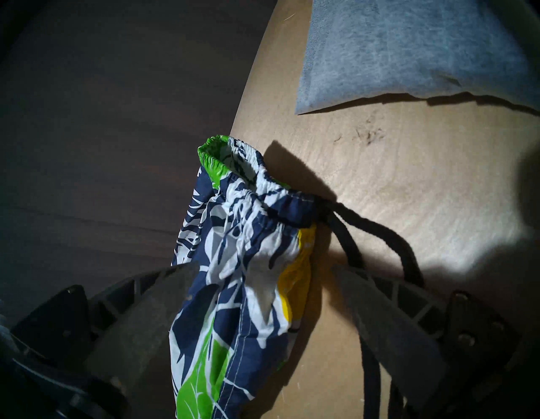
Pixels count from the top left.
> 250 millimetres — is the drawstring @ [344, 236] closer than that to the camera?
yep
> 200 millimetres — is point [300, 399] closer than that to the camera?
yep
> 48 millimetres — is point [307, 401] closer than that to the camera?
nope
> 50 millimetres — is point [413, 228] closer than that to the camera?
nope
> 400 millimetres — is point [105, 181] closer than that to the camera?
nope
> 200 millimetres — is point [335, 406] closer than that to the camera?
yep
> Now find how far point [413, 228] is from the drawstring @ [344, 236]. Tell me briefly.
39 millimetres or so.
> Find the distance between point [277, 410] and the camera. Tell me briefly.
Looks like 143 millimetres.
